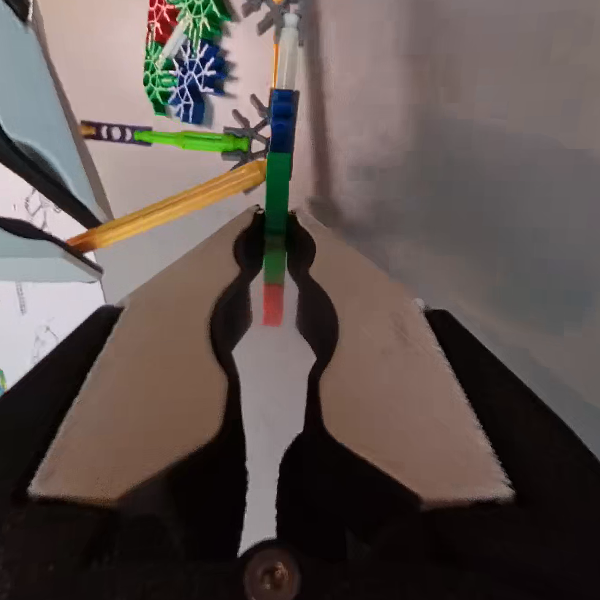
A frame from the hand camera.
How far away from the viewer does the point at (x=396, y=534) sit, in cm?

about 6.2 cm

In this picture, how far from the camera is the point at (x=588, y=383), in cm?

about 13.8 cm

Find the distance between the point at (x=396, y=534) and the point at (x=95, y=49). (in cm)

about 31.6 cm

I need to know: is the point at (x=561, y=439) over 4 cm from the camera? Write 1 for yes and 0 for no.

1

